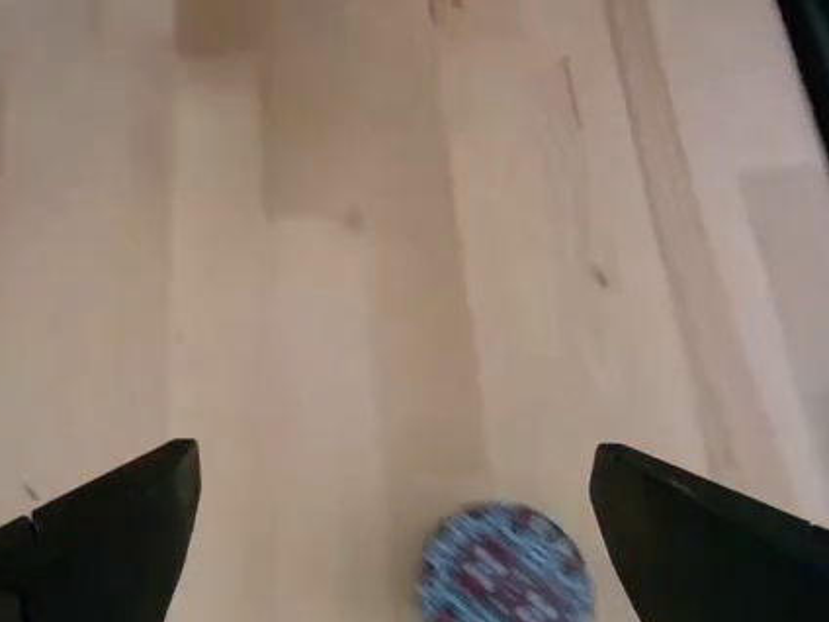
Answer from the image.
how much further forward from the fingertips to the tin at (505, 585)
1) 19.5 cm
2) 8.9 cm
2)
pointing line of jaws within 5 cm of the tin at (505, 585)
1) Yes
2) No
2)
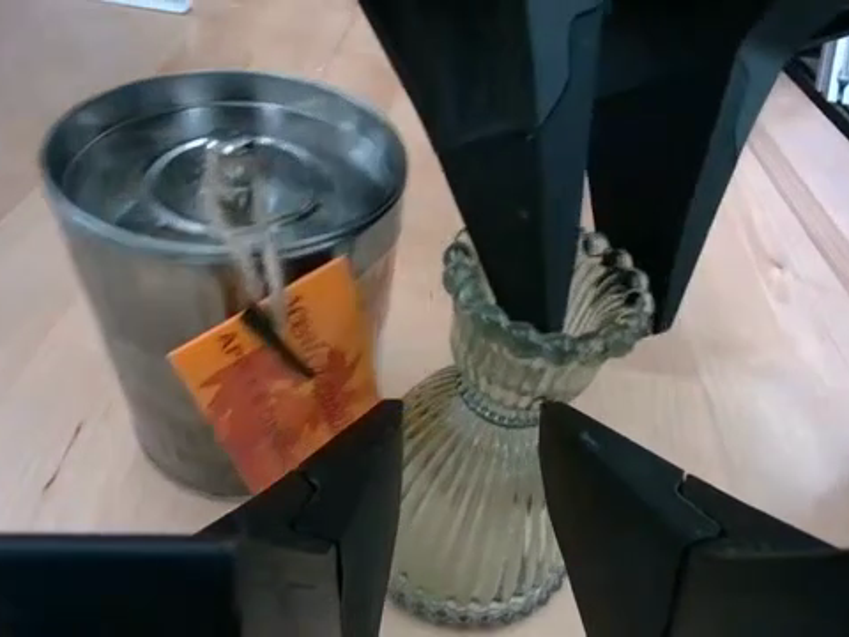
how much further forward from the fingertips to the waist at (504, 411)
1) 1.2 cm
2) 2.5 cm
1)
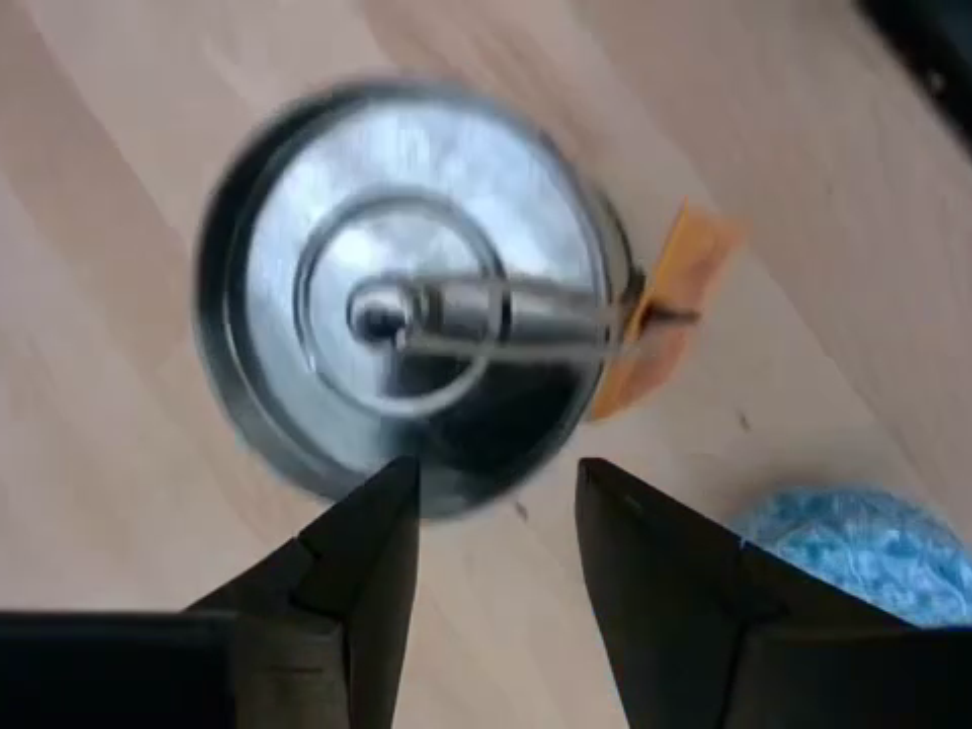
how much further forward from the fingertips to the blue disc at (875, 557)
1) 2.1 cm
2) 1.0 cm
1)
